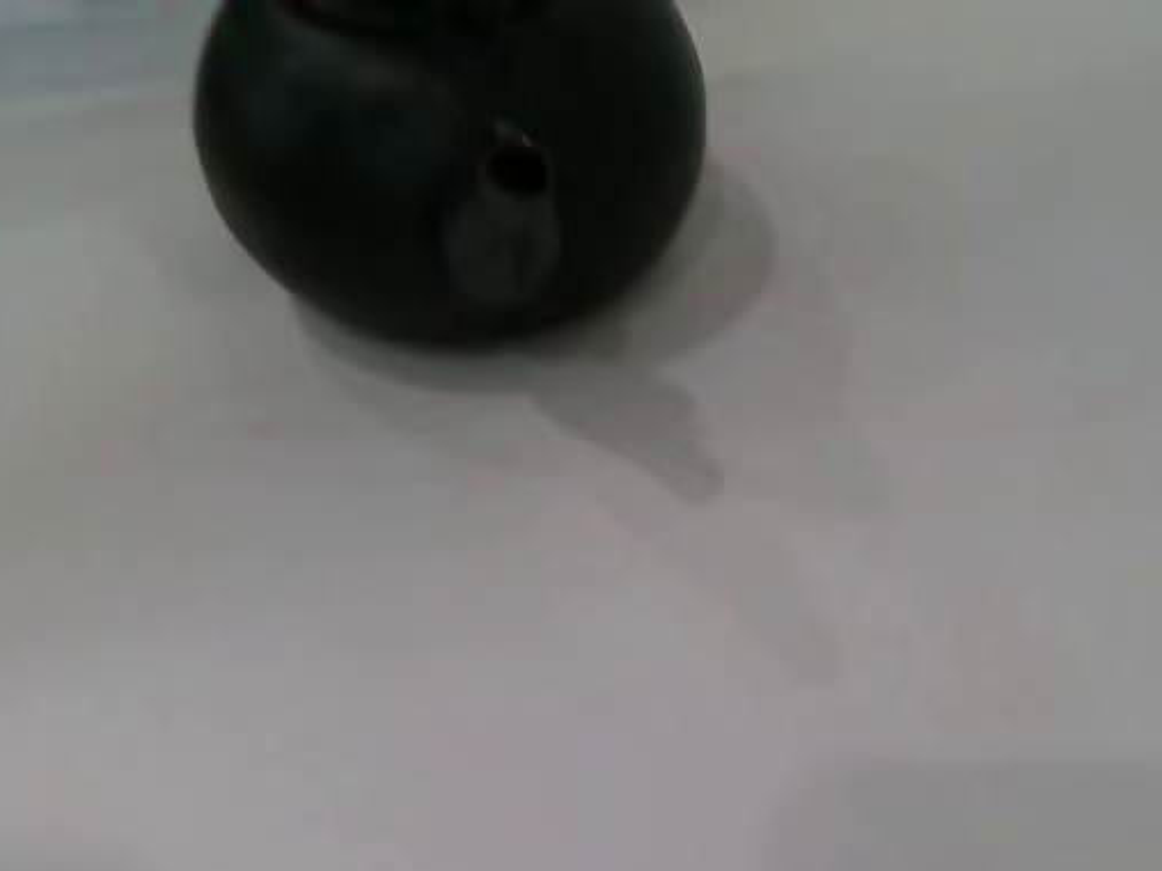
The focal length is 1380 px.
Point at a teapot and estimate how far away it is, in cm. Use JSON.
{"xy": [445, 170], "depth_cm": 31.2}
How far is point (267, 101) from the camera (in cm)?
32.8
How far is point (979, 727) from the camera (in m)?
0.288
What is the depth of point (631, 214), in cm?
34.5
